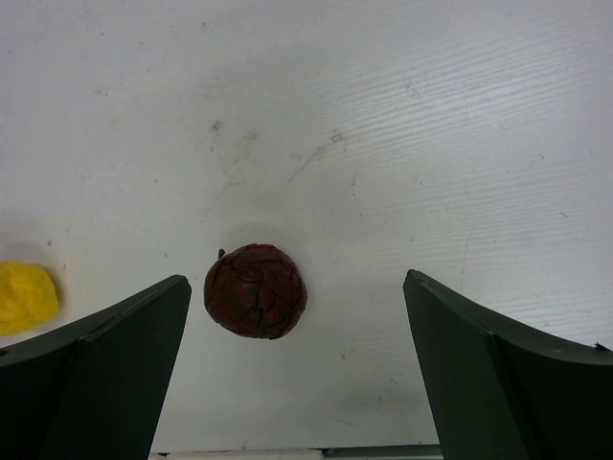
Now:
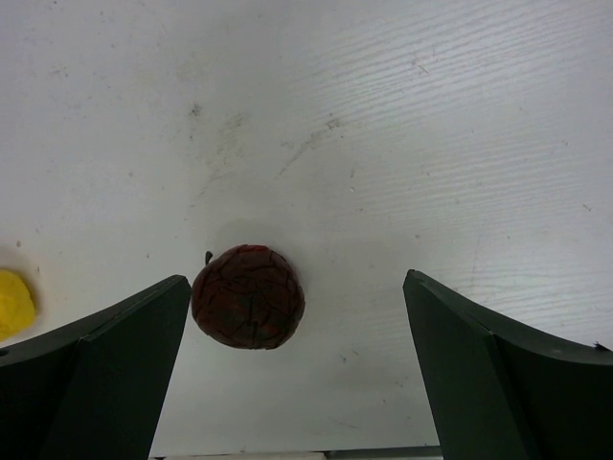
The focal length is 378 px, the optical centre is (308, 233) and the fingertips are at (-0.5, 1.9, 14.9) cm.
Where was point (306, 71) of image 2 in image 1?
[314, 93]
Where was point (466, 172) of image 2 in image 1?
[455, 182]
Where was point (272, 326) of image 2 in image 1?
[276, 313]
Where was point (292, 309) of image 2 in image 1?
[295, 299]
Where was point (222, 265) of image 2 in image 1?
[233, 258]
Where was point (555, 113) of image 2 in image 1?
[532, 131]
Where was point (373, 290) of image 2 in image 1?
[371, 290]
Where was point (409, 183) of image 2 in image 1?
[404, 191]
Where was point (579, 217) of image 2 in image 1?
[558, 223]
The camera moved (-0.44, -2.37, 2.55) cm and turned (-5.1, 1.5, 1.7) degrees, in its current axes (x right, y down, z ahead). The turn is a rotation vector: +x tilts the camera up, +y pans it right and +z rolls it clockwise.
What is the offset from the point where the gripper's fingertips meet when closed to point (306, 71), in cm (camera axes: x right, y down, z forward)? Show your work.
Same point in image 1: (314, 93)
Lens distortion: small
Corrected for the turn = (314, 93) rotated by (5.1, -1.5, -1.7) degrees = (299, 53)
Shift in y = 53 - 71 = -18 px
Pixels from centre = 53 - 233 = -180 px
Depth = (focal length * move down - pixels from centre * move ahead) / shift = (378 * (-2.37) - (-180) * 2.55) / (-18) = (-895.86 - (-459)) / (-18) = -436.86 / (-18) = 24.3 cm
Right of the camera = (x - centre x) * depth / focal length = (306 - 308) * 24.3 / 378 = -0.1 cm
Down from the camera = (y - centre y) * depth / focal length = (71 - 233) * 24.3 / 378 = -10.4 cm
Offset = (right, down, depth) - fingertips = (-0.1, -10.4, 24.3) - (-0.5, 1.9, 14.9) = (0.4, -12.3, 9.4) cm
Between the fingers? no
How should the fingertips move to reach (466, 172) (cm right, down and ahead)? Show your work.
Same point in image 1: (455, 182)
Lens distortion: small
Corrected for the turn = (455, 182) rotated by (5.1, -1.5, -1.7) degrees = (444, 144)
Shift in y = 144 - 172 = -28 px
Pixels from centre = 144 - 233 = -89 px
Depth = (focal length * move down - pixels from centre * move ahead) / shift = (378 * (-2.37) - (-89) * 2.55) / (-28) = (-895.86 - (-226.95)) / (-28) = -668.91 / (-28) = 23.9 cm
Right of the camera = (x - centre x) * depth / focal length = (466 - 308) * 23.9 / 378 = 10.0 cm
Down from the camera = (y - centre y) * depth / focal length = (172 - 233) * 23.9 / 378 = -3.9 cm
Offset = (right, down, depth) - fingertips = (10.0, -3.9, 23.9) - (-0.5, 1.9, 14.9) = (10.5, -5.8, 9.0) cm
Between the fingers? no
